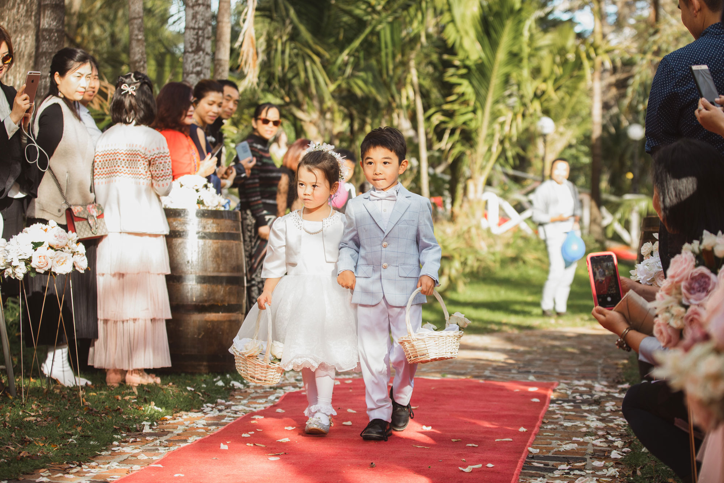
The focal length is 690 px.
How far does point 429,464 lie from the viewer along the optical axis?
3.34 meters

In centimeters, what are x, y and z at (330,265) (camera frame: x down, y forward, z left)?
(14, 397, 18)

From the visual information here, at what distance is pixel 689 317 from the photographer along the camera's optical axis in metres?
2.01

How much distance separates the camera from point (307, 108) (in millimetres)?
11391

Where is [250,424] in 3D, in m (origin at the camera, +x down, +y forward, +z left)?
(1.10, 4.14, 0.67)

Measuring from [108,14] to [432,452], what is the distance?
1582 centimetres

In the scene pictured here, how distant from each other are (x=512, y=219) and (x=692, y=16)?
49.6ft

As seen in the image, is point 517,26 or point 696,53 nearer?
point 696,53

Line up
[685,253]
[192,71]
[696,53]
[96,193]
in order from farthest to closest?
[192,71]
[96,193]
[696,53]
[685,253]

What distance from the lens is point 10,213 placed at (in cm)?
438

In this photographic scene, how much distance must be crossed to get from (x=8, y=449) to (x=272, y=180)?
342 cm

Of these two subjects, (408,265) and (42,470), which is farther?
(408,265)

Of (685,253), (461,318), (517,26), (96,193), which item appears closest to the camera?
(685,253)

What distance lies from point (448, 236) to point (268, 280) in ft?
30.7

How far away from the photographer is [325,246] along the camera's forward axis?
397 centimetres

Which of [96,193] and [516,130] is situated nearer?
[96,193]

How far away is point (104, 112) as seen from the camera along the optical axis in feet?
24.7

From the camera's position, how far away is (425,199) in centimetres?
391

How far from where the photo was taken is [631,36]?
25.2 meters

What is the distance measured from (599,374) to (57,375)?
4159 millimetres

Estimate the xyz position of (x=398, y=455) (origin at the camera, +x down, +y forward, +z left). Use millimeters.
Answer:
(1083, 3488, -182)

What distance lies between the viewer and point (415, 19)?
12.1m

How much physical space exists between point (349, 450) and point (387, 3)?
9.59 metres
